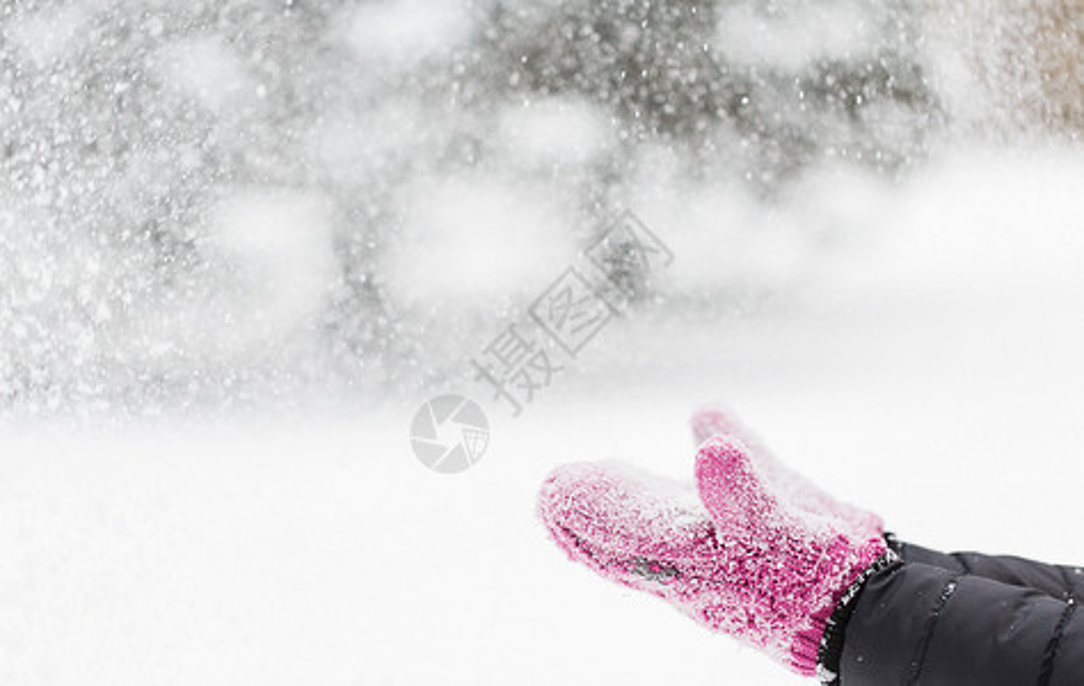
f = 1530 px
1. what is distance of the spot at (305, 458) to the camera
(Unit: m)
1.38
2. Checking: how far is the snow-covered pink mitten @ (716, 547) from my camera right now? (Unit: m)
0.99
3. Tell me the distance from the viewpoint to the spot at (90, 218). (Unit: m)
1.38
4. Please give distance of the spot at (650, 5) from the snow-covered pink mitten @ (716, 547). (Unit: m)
0.63
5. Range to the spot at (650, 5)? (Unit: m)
1.43
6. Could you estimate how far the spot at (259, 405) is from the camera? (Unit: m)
1.39
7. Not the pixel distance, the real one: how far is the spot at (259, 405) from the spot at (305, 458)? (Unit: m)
0.06
